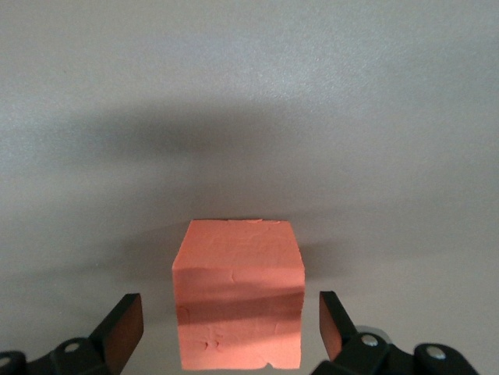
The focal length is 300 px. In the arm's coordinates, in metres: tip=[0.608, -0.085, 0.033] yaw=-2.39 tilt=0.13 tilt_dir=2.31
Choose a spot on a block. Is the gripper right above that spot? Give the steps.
Block: at (238, 300)
Going straight down, the gripper lands at: (231, 298)
Gap right in the picture: about 0.004 m
Gap up in the picture: about 0.015 m
Picture right, in the arm's axes = (cos(yaw), sin(yaw)) = (cos(-2.39), sin(-2.39)) = (-0.731, -0.683)
Picture up, in the arm's axes = (-sin(yaw), cos(yaw)) = (0.683, -0.731)
Move = gap right * picture right + gap up * picture up = 0.004 * (-0.731, -0.683) + 0.015 * (0.683, -0.731) = (0.007, -0.014) m
Target = tip + move = (0.608, -0.085) + (0.007, -0.014) = (0.615, -0.099) m
Length of the move = sqrt(0.007^2 + (-0.014)^2) = 0.016 m
Lined up (within 0.02 m)? 0.016 < 0.02, so yes
